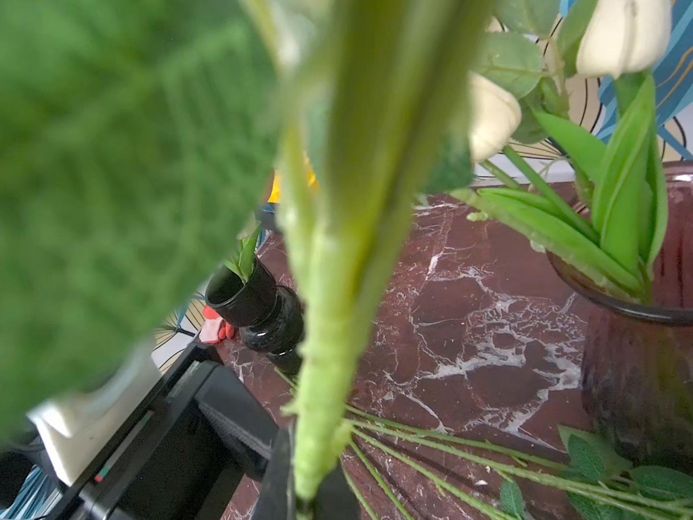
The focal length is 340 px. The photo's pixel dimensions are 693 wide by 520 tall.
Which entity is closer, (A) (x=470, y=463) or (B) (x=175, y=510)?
(B) (x=175, y=510)

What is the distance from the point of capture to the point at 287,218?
71 mm

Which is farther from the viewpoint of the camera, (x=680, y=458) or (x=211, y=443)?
(x=680, y=458)

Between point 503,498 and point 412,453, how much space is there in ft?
0.321

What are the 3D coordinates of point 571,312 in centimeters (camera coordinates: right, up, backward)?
(24.3, -5.3, -41.3)

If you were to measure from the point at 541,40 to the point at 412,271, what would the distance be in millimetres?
387

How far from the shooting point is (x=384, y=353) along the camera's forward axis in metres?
0.489

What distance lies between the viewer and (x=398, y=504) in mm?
361

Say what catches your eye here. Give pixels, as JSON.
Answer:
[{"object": "dark red glass vase", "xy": [691, 350]}]

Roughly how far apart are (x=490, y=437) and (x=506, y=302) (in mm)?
153

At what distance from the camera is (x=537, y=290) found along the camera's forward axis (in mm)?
447

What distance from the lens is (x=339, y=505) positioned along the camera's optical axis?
6.9 centimetres

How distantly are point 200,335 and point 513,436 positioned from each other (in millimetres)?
594

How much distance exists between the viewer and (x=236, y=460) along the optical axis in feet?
0.576

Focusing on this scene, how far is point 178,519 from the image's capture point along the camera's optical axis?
0.491 feet

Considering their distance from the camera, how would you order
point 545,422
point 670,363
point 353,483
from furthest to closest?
point 353,483 → point 545,422 → point 670,363

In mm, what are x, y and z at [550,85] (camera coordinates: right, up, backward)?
(107, 87, -196)

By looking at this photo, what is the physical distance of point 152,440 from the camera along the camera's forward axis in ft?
0.444
